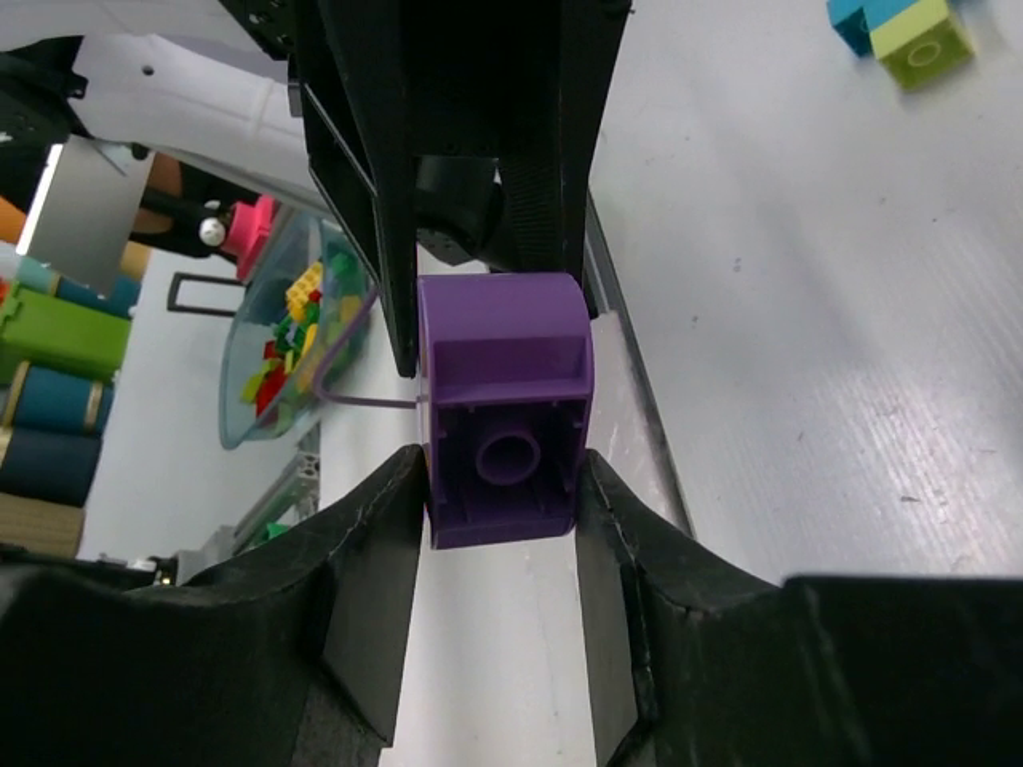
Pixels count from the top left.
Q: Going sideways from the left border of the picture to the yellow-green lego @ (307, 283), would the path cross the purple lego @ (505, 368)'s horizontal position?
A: no
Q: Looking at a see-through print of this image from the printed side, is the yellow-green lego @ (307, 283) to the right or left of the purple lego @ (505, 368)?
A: left
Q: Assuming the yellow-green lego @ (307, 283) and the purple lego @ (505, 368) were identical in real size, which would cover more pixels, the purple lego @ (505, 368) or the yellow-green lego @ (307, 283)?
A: the purple lego
